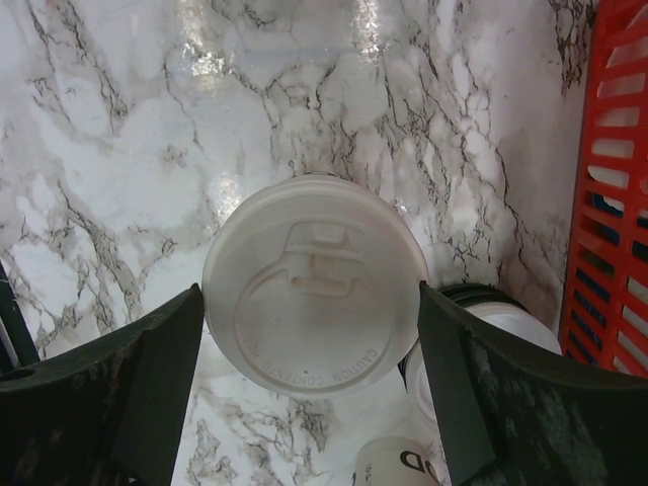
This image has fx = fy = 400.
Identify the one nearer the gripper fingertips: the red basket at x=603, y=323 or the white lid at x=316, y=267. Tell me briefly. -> That would be the white lid.
